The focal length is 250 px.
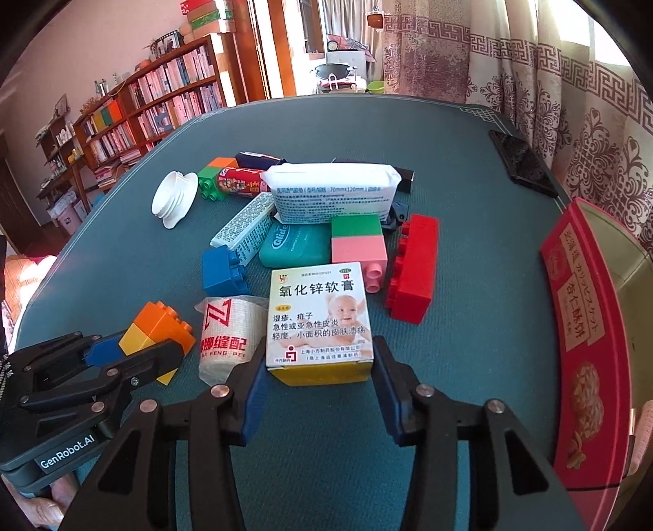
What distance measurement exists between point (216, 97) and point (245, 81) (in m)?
0.211

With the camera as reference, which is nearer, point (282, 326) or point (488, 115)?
point (282, 326)

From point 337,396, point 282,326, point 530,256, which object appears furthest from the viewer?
point 530,256

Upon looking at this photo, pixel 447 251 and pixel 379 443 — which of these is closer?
pixel 379 443

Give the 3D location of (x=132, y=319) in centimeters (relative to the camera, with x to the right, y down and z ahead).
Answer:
(-16.1, 3.4, 16.7)

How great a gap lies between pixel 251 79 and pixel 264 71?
9.1 centimetres

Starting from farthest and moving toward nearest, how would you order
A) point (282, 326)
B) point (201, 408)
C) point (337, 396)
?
point (337, 396)
point (282, 326)
point (201, 408)

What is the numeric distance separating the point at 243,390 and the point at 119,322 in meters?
0.176

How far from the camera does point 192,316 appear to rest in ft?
0.536

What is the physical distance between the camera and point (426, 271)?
12.8 cm

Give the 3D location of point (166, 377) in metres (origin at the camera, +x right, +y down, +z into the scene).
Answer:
(-0.098, 0.062, 0.128)

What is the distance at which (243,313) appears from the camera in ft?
0.399

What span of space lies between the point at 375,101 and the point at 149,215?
44.8 cm

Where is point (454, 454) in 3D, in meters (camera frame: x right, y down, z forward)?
(0.034, 0.045, 0.046)

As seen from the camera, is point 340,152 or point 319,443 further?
point 340,152

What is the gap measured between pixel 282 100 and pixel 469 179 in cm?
45.0

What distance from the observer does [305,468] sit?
10.2 cm

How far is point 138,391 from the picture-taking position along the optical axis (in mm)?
130

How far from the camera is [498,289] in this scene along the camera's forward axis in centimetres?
14.7

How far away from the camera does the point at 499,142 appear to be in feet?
0.880

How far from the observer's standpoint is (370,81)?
10.642 ft

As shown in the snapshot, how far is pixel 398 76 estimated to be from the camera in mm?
423

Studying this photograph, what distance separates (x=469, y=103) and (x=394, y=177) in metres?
0.530
